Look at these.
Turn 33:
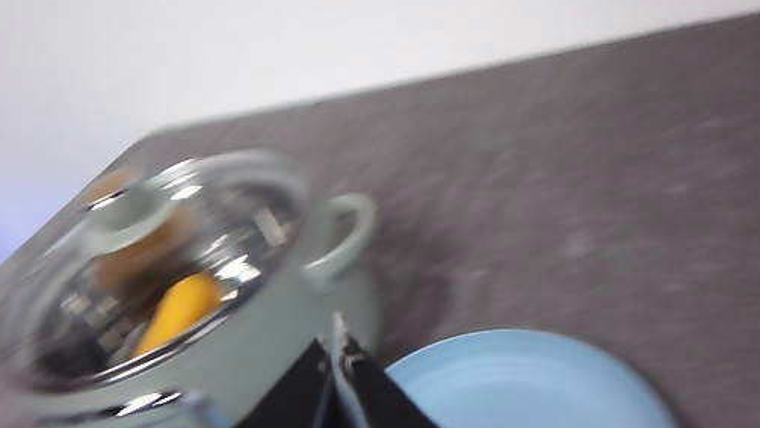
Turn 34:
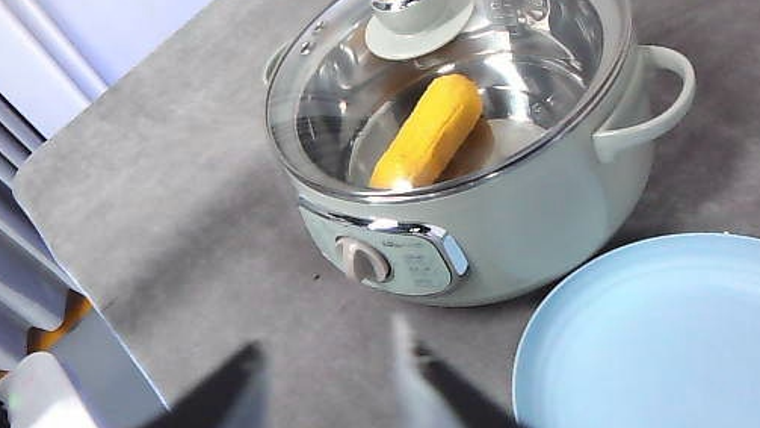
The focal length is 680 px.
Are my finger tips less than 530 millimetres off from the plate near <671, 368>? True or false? True.
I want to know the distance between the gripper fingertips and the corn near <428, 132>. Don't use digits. Three hundred fifty-six millimetres.
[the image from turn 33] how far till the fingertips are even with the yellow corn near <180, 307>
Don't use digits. Three hundred twenty-four millimetres.
